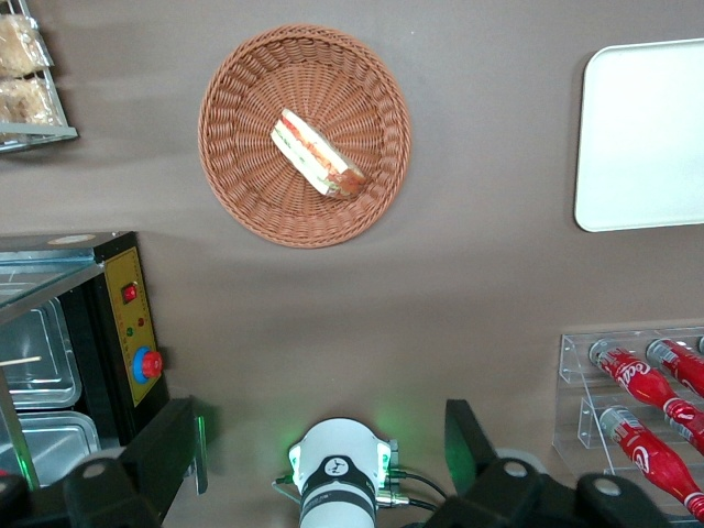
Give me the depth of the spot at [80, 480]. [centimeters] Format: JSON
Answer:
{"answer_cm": 10.0}
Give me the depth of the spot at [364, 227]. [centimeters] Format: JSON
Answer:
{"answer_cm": 62.2}
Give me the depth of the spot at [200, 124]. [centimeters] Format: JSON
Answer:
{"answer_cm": 58.0}
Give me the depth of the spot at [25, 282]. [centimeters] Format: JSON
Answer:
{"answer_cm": 49.9}
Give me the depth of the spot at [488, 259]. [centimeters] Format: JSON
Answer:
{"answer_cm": 69.4}
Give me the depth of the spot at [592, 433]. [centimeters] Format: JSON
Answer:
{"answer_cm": 78.7}
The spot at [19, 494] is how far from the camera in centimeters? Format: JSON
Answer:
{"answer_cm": 9.9}
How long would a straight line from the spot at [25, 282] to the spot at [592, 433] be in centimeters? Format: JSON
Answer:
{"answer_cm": 92.4}
